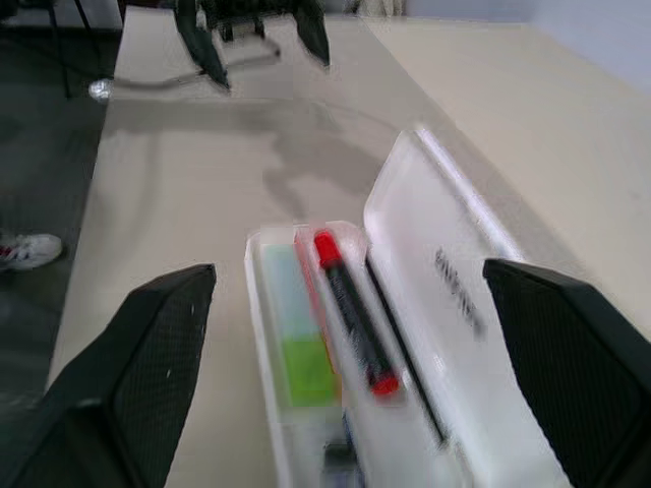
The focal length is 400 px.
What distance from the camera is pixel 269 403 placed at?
0.698ft

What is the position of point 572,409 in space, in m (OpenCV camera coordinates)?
(0.043, 0.028, 0.067)

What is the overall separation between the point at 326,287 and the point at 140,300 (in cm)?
20.2

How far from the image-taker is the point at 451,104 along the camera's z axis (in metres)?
0.501

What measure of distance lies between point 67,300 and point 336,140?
270 mm

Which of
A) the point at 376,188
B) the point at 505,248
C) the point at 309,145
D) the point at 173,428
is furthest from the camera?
the point at 309,145

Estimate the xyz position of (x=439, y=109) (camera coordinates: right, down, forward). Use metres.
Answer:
(0.146, -0.163, 0.488)

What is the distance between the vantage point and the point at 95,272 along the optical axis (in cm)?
26.7

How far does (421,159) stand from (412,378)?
0.128 m

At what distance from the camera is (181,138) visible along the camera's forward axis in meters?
0.378

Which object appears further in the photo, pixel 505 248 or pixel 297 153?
pixel 297 153

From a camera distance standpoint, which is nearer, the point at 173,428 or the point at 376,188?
the point at 173,428

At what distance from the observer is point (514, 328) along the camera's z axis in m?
0.087

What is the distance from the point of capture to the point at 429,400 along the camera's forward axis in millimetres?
219

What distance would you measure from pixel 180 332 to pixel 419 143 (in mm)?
201

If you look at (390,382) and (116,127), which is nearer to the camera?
(390,382)

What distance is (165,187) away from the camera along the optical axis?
33.1 centimetres

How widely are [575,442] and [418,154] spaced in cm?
19.5

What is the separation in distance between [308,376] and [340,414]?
2.7 cm

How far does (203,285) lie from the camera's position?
93 millimetres

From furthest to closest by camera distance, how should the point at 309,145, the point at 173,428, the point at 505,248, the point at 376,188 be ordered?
the point at 309,145 → the point at 376,188 → the point at 505,248 → the point at 173,428

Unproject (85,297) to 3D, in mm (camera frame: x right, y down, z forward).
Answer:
(-150, 35, 254)

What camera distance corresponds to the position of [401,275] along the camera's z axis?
0.261 m
